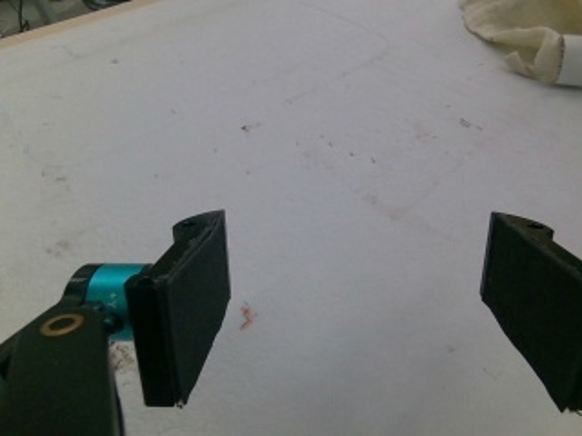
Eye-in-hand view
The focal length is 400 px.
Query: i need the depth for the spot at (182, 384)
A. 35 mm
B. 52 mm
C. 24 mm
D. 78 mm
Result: D.
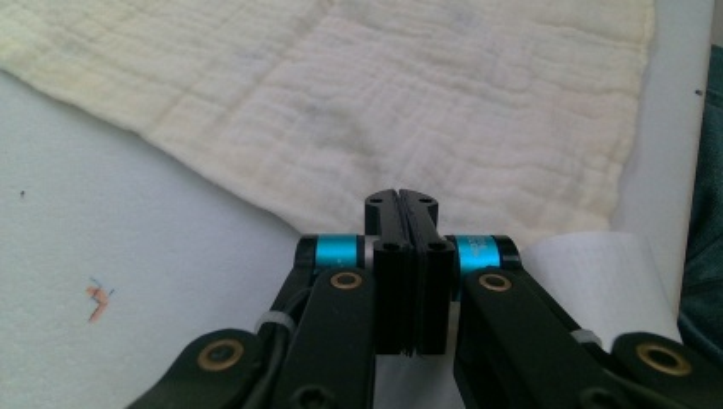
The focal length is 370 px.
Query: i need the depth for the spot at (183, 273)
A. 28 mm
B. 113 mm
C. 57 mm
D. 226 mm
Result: B.
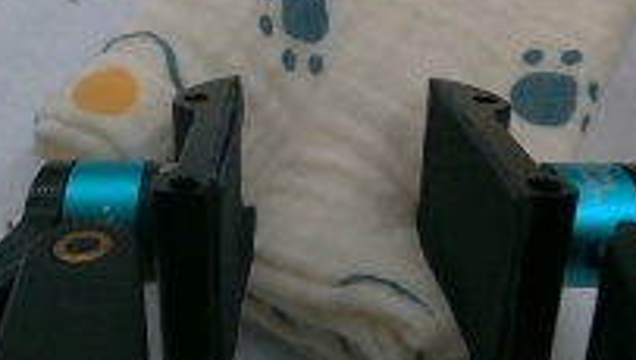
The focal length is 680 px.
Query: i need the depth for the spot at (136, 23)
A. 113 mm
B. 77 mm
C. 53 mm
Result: A.
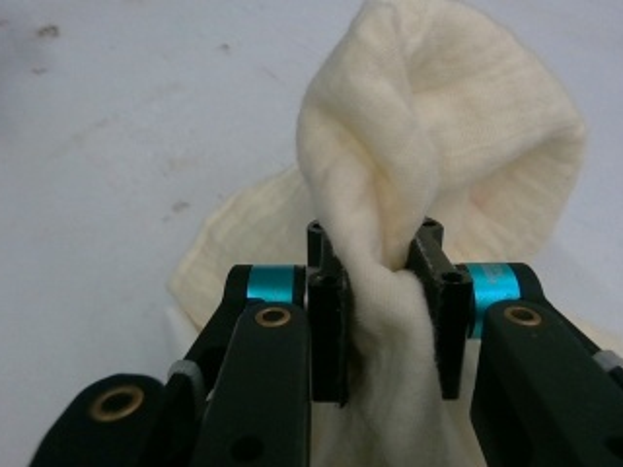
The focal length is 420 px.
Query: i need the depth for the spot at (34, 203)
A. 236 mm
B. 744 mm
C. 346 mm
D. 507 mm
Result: A.
